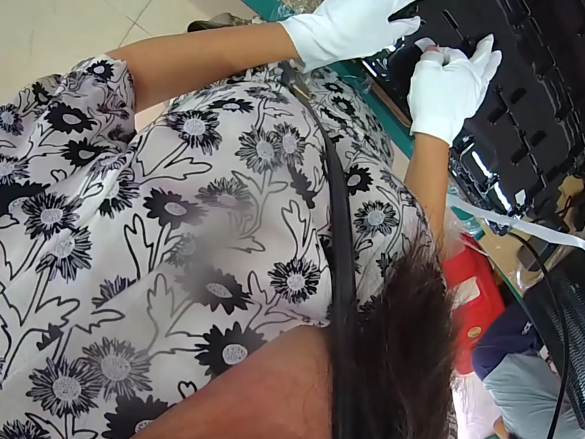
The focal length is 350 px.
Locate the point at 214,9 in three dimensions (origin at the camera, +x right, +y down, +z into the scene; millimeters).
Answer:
(-272, -750, 1058)

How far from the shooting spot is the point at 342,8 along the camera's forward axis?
275 millimetres

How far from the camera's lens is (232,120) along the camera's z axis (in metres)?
0.16

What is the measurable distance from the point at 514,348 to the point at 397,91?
1.29 metres

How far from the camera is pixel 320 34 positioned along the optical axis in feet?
0.94

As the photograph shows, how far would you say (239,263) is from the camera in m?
0.14

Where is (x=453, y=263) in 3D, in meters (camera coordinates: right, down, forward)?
(0.814, 0.227, 1.611)

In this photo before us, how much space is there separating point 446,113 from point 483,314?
4.695 feet

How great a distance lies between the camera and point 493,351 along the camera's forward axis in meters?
1.19

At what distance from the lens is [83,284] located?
0.323ft

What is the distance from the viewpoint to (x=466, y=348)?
50.81 inches

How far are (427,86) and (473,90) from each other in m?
0.06

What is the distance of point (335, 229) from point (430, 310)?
71 mm

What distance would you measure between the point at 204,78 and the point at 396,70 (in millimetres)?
225

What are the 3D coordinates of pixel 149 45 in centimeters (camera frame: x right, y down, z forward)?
(-12.4, -15.1, 25.7)

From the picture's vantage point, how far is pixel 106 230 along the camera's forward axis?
10.9cm

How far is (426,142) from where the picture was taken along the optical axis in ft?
1.08

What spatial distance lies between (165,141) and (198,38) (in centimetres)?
18.3
